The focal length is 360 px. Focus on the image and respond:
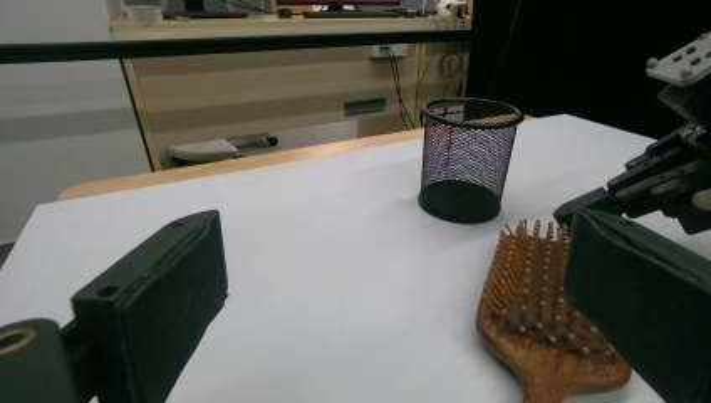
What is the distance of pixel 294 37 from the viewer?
1099mm

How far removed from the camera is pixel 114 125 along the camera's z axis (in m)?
1.205

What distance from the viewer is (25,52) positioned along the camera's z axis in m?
0.820

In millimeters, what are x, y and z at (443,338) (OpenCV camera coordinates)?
(55, 85, 224)

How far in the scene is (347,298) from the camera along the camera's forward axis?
255mm

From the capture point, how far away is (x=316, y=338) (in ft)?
0.733

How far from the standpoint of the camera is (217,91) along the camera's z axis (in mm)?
1344

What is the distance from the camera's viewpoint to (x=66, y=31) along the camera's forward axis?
1040 mm

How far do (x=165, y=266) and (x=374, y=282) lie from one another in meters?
0.213

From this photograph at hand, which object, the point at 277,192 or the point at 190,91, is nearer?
the point at 277,192

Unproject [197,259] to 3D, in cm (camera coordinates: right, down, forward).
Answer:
(-3.3, 1.3, 7.7)

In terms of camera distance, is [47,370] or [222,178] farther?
[222,178]

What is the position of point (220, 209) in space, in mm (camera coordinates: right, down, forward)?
(-134, 8, 363)

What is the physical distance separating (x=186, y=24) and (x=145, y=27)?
0.413ft

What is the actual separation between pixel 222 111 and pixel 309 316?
1.312m

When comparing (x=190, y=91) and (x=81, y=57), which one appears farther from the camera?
(x=190, y=91)

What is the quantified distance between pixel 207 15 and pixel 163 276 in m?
1.663

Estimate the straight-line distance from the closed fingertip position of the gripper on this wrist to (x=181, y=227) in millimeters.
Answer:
58

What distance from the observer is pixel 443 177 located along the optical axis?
331 millimetres

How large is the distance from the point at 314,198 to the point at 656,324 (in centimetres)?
33.2

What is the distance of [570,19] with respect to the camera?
1.097 metres

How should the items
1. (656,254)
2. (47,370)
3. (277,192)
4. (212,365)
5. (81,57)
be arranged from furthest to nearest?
(81,57) → (277,192) → (212,365) → (656,254) → (47,370)

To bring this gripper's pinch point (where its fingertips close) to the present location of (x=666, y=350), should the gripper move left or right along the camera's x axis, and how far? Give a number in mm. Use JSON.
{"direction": "right", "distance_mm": 46}

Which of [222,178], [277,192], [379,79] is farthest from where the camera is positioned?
[379,79]

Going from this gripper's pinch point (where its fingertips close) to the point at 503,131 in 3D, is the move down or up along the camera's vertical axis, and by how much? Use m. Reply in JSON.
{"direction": "up", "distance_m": 0.064}

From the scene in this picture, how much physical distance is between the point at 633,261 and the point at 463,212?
0.887 ft

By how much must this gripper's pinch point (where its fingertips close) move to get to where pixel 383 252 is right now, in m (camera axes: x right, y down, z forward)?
(0.013, 0.036, 0.189)
